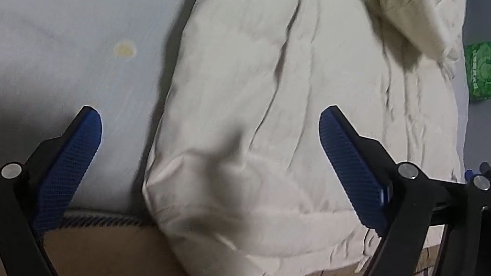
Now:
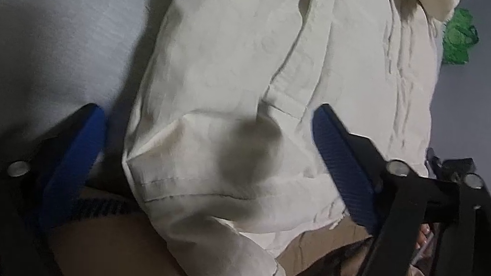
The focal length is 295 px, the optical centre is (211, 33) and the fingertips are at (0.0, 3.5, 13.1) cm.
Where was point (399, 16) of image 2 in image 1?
[401, 67]
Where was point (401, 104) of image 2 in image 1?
[414, 147]
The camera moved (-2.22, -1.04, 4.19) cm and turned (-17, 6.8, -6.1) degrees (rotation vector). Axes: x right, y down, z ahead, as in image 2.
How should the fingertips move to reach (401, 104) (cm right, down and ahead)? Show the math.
Same point in image 1: (414, 147)
Lens distortion: too large to triangulate
Depth by eye ≈ 26.4 cm
Right of the camera ≈ 20.7 cm
Down from the camera ≈ 7.8 cm
Offset = (right, down, depth) − fingertips = (20.7, 7.8, 26.4) − (0.0, 3.5, 13.1) = (20.7, 4.3, 13.3) cm
Is that point where the fingertips would close? no
